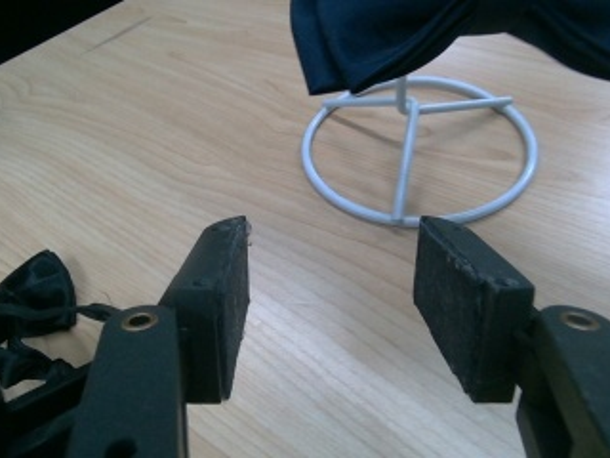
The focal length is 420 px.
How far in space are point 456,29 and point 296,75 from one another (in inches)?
8.70

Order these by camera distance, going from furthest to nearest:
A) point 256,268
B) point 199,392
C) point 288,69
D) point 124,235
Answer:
point 288,69 > point 124,235 > point 256,268 > point 199,392

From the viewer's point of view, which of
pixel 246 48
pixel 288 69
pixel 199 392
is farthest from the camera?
pixel 246 48

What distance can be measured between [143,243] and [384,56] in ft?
0.56

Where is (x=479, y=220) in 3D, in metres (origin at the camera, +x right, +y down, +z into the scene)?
(0.089, -0.004, 0.212)

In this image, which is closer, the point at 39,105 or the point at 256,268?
the point at 256,268

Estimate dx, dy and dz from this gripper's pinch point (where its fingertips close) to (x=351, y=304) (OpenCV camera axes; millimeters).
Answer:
(14, 28, 79)

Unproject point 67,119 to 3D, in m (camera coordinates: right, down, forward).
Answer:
(-0.190, -0.088, 0.328)

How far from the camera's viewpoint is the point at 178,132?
0.973ft

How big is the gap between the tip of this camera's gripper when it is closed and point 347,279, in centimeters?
9.0

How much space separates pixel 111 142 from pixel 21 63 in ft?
0.68

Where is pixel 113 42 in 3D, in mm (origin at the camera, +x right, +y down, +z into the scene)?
(-192, -186, 410)

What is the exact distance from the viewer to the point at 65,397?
2.47 inches

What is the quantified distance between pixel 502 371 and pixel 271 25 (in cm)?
38.7

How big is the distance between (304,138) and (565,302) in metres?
0.17

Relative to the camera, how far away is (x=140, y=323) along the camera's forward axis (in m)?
0.07

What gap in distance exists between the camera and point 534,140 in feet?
0.78

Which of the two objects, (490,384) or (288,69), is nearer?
(490,384)

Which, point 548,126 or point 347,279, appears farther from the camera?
point 548,126

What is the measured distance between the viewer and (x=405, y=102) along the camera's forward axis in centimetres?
22.9

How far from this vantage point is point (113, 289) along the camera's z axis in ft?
0.70

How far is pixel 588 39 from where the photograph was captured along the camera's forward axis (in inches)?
4.86

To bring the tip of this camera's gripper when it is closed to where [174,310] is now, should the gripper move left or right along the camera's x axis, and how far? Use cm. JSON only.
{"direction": "left", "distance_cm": 3.0}

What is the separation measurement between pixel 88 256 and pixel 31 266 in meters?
0.03

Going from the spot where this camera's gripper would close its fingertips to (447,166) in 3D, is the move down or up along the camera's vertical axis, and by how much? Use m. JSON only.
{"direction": "up", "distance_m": 0.042}

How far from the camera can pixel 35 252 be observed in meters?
0.24

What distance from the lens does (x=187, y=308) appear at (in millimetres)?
71
